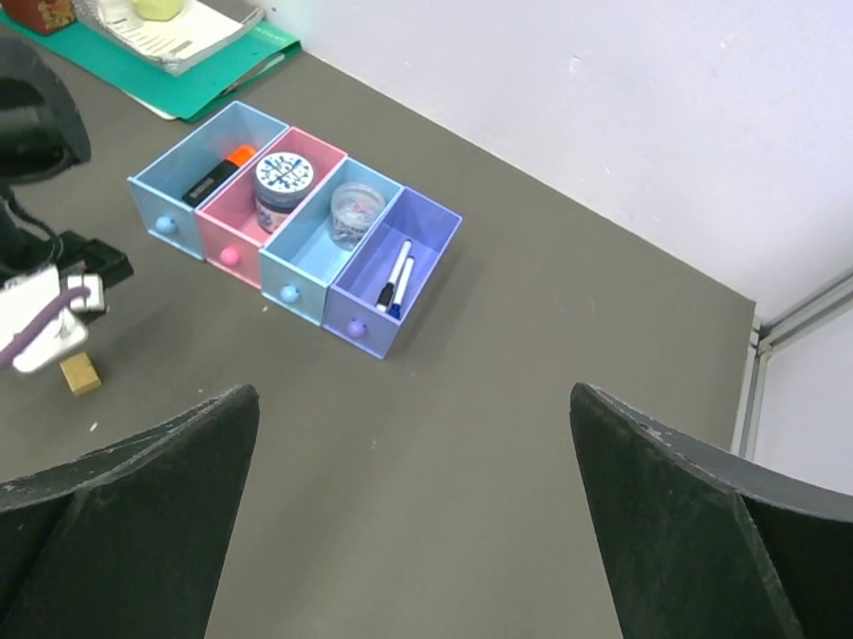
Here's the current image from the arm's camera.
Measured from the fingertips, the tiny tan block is 43.1 centimeters away.
